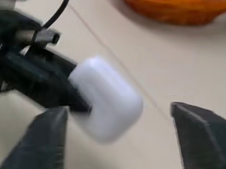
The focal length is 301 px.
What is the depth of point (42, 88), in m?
0.219
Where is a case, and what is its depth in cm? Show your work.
Pixel: (108, 100)
Edge pixels: (72, 72), (129, 128)
Span in the image = √((129 − 72)² + (128 − 72)²) = 80 px
Real span ≈ 5.8 cm
Depth = focal length × real span / span in the image = 301 × 5.8 / 80 = 21.8 cm
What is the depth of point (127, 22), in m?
0.553
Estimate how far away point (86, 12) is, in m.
0.566
